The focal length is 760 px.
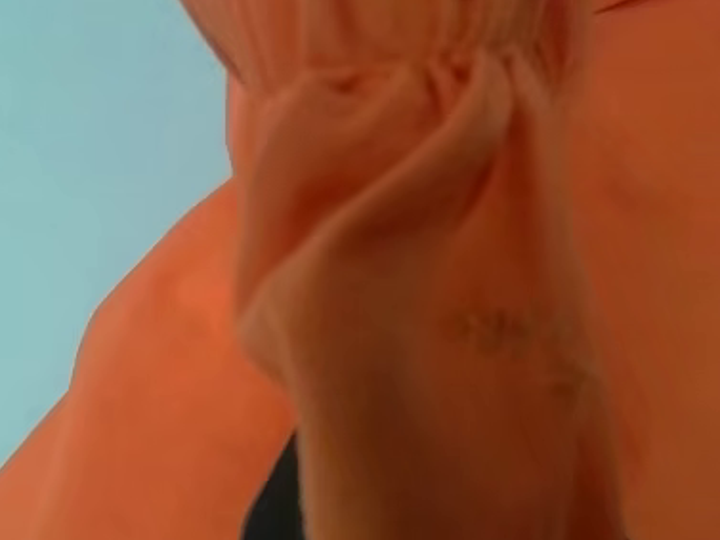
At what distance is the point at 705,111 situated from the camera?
0.599ft

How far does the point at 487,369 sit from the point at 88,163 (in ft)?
0.742

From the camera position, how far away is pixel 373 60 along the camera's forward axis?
2.82 inches

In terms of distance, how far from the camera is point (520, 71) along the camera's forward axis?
0.229ft

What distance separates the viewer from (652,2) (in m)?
0.198

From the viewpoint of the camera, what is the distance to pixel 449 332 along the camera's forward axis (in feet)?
0.213

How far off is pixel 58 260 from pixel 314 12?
19.9cm

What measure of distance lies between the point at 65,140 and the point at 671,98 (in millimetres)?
197

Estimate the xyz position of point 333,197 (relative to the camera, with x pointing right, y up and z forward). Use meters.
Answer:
(-0.002, 0.007, 0.069)

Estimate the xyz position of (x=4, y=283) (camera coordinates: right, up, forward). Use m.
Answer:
(-0.119, -0.004, 0.247)

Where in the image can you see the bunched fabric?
(445, 443)

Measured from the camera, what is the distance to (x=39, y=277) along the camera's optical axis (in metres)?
0.244

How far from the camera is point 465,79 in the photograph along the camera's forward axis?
70mm

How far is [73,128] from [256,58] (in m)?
0.216

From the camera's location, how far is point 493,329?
0.065m
